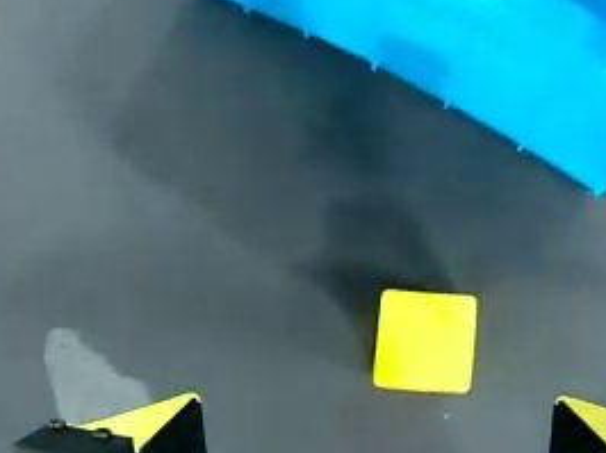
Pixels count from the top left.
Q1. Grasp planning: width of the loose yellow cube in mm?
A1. I'd estimate 31 mm.

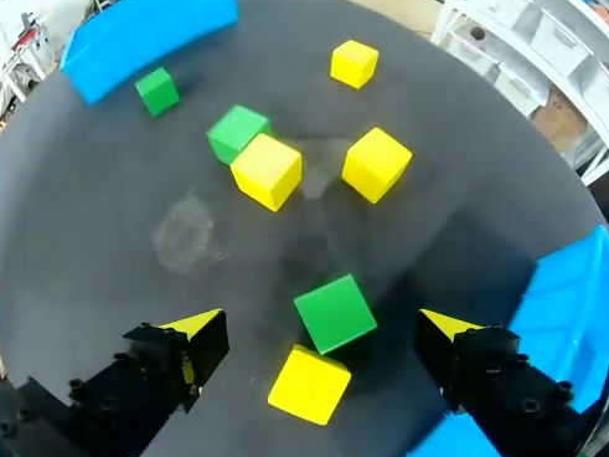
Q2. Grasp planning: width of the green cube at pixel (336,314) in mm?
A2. I'd estimate 29 mm.

